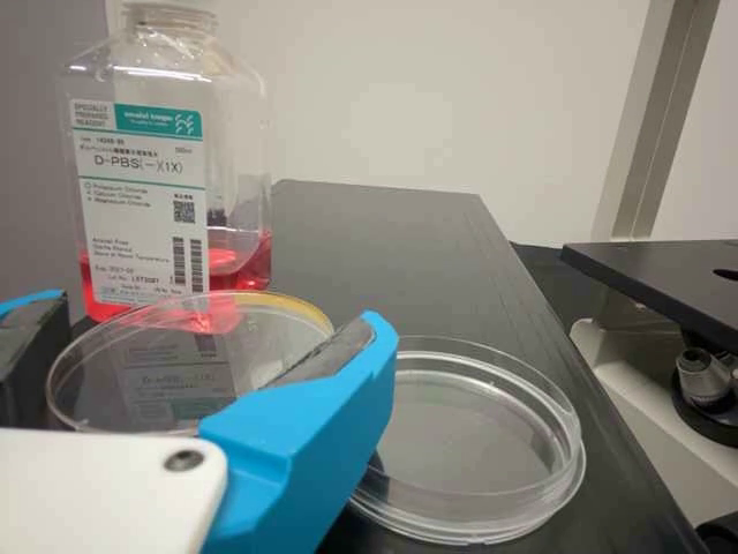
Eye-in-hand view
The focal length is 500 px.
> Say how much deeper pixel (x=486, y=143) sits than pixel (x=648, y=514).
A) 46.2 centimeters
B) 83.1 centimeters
B
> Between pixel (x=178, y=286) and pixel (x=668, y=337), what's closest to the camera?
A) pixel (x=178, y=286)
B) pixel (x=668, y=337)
A
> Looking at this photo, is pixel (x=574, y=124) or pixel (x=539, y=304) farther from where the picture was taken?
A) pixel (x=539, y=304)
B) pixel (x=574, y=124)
B
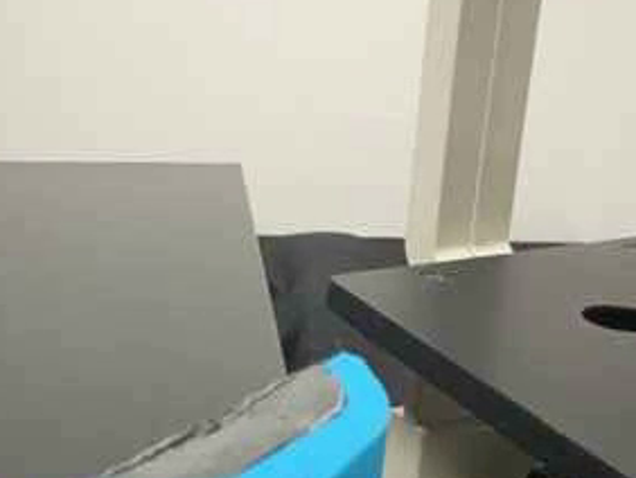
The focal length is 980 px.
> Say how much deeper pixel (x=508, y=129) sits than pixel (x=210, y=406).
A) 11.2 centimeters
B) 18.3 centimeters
A
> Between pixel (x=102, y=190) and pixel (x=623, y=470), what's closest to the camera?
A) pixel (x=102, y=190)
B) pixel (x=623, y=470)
B
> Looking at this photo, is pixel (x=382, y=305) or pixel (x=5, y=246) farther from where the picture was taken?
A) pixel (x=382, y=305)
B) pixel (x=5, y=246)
B
